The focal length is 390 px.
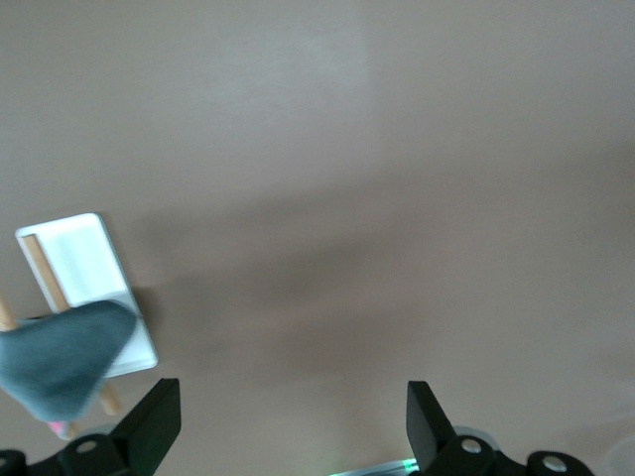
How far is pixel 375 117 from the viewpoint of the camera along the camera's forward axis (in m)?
0.49

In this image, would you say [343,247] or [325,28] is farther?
[343,247]

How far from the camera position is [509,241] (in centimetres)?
55.2

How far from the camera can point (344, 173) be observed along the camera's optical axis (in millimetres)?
506

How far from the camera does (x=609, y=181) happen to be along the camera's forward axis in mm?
537

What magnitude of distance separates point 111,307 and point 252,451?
0.35 metres

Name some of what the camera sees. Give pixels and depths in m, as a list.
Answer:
- towel (64,357): 0.422 m
- rack (83,269): 0.518 m

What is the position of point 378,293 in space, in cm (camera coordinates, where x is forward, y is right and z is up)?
(56.0, 8.4, -7.4)

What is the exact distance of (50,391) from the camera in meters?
0.41

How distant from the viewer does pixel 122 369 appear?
0.56 metres

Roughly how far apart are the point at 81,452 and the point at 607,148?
64.9 centimetres

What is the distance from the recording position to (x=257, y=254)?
1.737ft

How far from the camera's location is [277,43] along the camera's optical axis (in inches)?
17.94

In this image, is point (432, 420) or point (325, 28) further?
point (325, 28)

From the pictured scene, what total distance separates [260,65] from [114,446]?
0.45 meters

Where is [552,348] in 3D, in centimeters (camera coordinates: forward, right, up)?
(61.0, 37.1, -17.0)

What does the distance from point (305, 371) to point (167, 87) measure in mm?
436
